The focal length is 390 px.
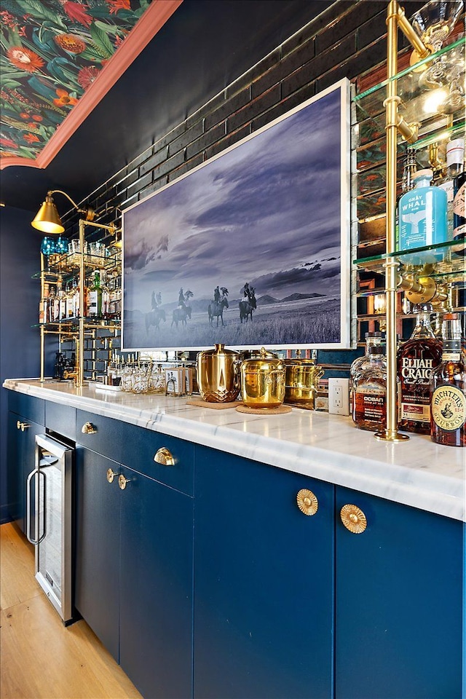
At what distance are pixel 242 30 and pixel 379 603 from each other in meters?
1.75

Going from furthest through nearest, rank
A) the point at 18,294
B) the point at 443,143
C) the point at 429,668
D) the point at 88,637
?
1. the point at 18,294
2. the point at 88,637
3. the point at 443,143
4. the point at 429,668

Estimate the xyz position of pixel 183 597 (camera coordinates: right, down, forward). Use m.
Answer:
(-0.14, 0.71, 1.10)

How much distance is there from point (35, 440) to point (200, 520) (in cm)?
161

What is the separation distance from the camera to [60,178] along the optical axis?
8.83 ft

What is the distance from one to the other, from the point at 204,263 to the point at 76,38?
3.41 ft

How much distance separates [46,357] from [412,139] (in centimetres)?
323

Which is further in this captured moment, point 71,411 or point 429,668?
point 71,411

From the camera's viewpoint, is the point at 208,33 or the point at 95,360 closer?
the point at 208,33

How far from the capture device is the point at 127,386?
192 cm

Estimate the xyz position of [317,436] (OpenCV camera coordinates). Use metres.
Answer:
(0.19, 0.19, 0.86)

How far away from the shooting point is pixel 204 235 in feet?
5.79

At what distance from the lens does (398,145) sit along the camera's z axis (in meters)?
1.05

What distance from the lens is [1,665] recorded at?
1557mm

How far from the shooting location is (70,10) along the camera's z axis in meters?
1.45

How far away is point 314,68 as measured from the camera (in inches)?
52.2

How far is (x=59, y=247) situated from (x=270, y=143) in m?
2.17

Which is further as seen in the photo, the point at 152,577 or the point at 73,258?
the point at 73,258

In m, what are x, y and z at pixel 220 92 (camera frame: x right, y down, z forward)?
(-0.06, -1.14, 1.71)

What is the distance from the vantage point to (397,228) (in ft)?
3.10

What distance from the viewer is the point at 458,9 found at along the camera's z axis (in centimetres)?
91

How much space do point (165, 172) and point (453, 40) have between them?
1470 millimetres

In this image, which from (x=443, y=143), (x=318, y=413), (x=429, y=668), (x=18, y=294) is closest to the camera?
(x=429, y=668)
